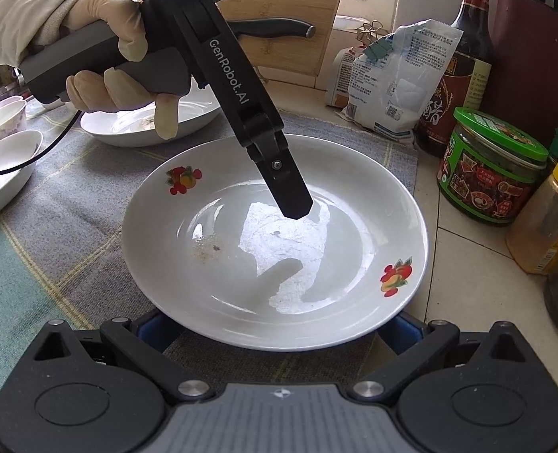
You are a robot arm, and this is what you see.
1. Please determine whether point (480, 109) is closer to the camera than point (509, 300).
no
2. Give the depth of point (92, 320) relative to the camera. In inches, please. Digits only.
5.4
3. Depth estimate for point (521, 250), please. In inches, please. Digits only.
7.3
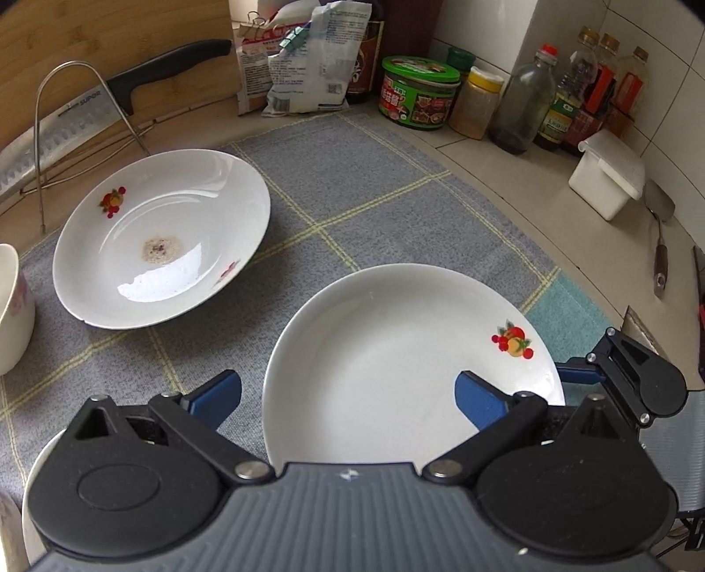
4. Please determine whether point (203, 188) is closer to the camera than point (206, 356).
no
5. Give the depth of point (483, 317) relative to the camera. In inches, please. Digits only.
8.1
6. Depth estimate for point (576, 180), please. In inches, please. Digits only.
14.2
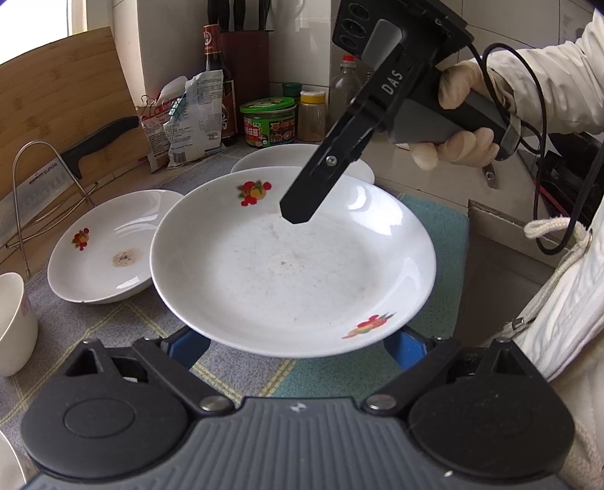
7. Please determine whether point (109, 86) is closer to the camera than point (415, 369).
no
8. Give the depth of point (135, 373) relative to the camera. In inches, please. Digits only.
3.2
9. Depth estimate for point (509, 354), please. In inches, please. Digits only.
2.8
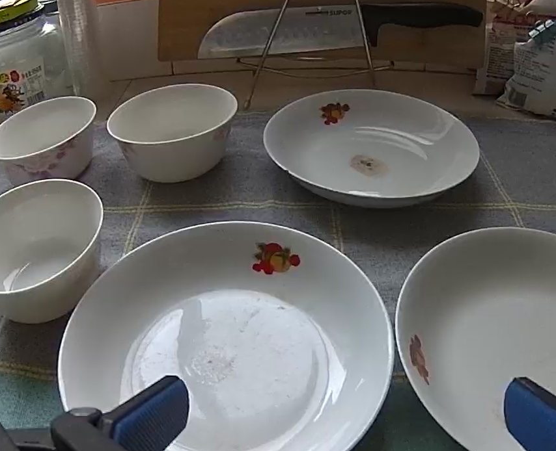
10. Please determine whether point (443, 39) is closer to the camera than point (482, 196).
no
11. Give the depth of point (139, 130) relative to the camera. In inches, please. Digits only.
16.5
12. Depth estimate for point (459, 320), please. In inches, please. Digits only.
10.7
